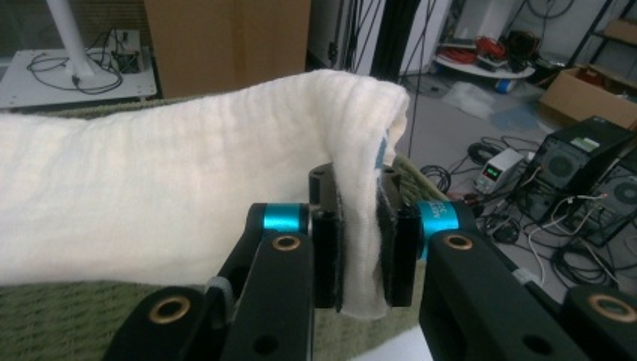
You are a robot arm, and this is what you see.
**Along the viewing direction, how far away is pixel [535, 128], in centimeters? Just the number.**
208.0

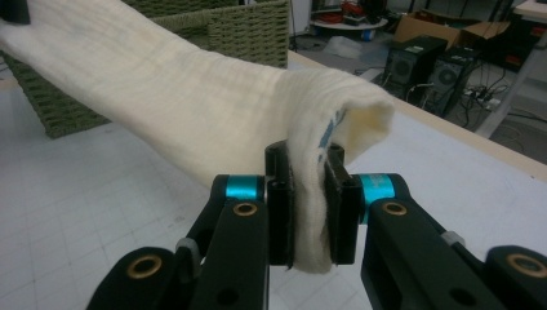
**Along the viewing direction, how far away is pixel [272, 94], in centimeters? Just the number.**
15.1

